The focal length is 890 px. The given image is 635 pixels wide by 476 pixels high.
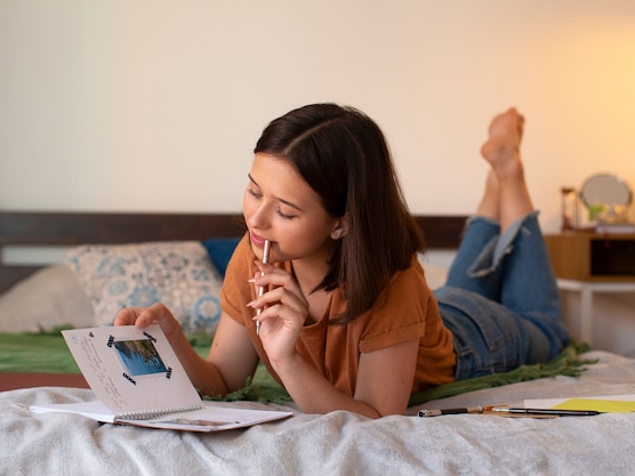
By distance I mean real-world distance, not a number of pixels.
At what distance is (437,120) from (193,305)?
1259mm

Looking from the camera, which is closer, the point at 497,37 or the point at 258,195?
the point at 258,195

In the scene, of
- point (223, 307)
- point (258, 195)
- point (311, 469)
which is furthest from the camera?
point (223, 307)

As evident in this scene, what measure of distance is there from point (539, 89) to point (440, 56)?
16.0 inches

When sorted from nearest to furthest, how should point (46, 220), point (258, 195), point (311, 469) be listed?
point (311, 469), point (258, 195), point (46, 220)

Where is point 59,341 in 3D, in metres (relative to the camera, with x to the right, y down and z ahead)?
(-0.69, 0.28, 2.42)

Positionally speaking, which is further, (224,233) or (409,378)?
(224,233)

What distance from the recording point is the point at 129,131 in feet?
10.5

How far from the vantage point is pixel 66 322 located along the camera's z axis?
2725mm

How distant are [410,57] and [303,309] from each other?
2.22m

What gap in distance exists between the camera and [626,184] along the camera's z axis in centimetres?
340

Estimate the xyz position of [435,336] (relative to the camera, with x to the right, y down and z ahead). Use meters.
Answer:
(0.21, 0.18, 1.60)

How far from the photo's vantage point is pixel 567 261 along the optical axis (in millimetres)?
3130

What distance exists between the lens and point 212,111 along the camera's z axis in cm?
324

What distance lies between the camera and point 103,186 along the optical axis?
3186 mm

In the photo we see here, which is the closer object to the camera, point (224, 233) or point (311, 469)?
point (311, 469)

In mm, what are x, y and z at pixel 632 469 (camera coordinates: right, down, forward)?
(377, 278, 1068)

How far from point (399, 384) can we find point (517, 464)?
1.18 ft

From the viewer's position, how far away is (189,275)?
8.90ft

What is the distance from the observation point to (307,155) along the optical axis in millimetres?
1283

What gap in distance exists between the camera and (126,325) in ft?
4.35

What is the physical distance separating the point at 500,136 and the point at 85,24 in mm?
1548

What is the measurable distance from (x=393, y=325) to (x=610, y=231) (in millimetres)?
1963
